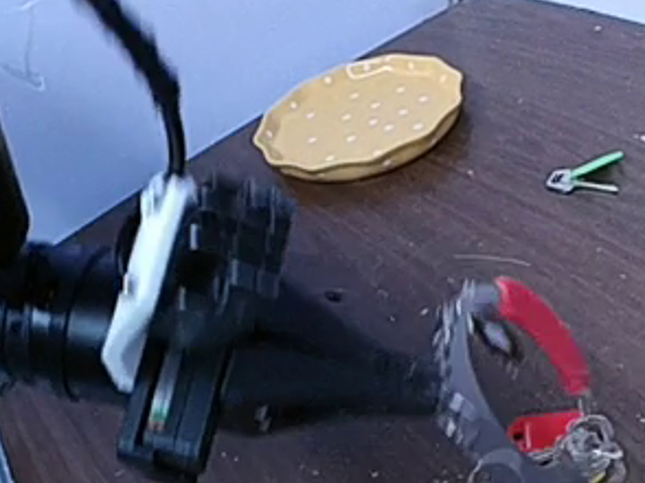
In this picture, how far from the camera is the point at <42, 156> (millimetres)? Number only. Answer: 730
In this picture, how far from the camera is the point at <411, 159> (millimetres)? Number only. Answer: 614
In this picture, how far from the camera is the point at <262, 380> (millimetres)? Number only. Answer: 238
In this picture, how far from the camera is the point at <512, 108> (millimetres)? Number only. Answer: 635
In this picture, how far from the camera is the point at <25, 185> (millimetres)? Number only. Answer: 731
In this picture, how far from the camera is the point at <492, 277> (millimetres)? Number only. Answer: 481
